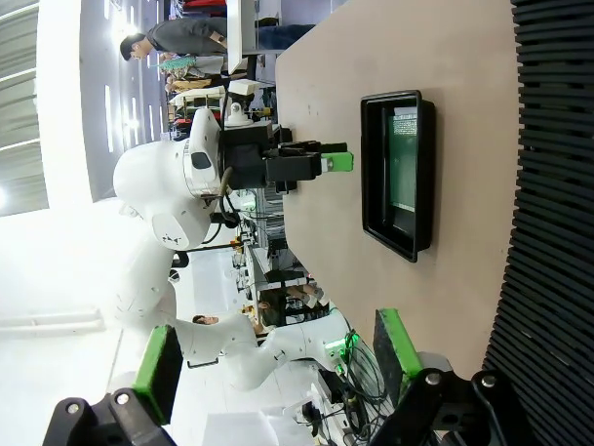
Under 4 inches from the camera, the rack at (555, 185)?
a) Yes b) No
b
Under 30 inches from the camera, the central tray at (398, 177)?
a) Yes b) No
a
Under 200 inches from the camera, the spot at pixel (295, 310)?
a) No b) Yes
b
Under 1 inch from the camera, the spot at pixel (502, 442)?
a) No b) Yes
a
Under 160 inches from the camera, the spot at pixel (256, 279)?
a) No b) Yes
b
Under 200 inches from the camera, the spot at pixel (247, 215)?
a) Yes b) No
a
